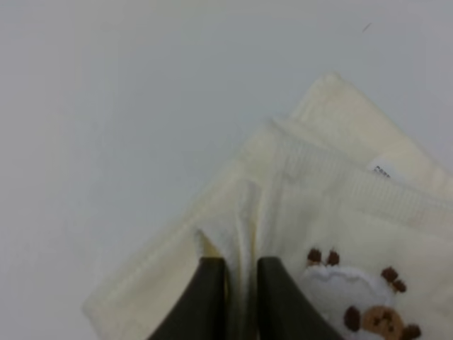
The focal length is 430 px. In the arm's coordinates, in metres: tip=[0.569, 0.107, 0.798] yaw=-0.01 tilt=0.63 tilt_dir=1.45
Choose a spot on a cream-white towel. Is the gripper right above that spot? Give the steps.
Cream-white towel: at (304, 213)
Where the gripper would land: (236, 278)
Error right in the picture ≈ 0.032 m
Error up in the picture ≈ 0.023 m
Picture right, in the arm's axes = (cos(yaw), sin(yaw)) = (cos(-0.01), sin(-0.01)) = (1.000, -0.010)
Picture up, in the arm's axes = (-sin(yaw), cos(yaw)) = (0.010, 1.000)
Move = error right × picture right + error up × picture up = 0.032 × (1.000, -0.010) + 0.023 × (0.010, 1.000) = (0.032, 0.023) m
Goal = tip + move = (0.569, 0.107) + (0.032, 0.023) = (0.601, 0.130) m
Distance to move = √(0.032² + 0.023²) = 0.039 m
Lined up (within 0.02 m)? 0.039 ≥ 0.02, so no
